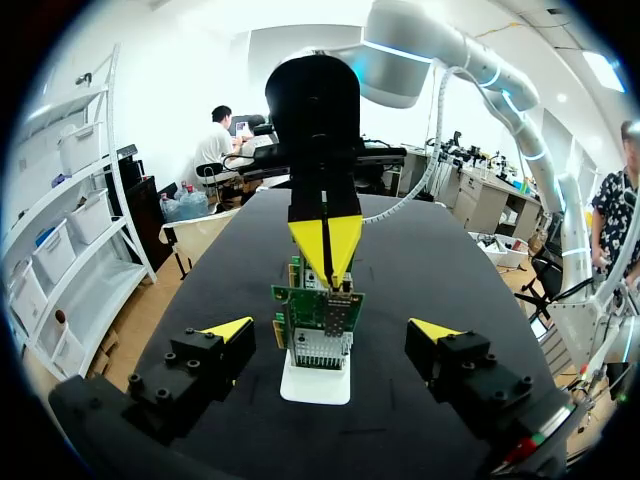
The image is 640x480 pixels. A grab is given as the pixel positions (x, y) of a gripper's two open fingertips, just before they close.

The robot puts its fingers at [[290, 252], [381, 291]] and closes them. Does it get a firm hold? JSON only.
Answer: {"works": false, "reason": "misses"}

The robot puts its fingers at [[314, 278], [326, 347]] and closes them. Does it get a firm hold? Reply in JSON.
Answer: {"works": true}

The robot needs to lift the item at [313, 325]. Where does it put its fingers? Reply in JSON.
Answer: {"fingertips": [[260, 301], [372, 310]]}

